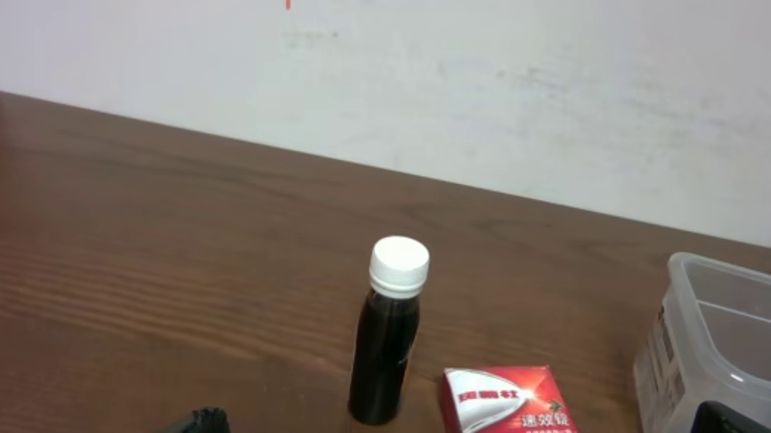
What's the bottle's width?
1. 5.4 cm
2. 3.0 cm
2
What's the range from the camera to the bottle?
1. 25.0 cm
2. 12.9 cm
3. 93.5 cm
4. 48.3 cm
1
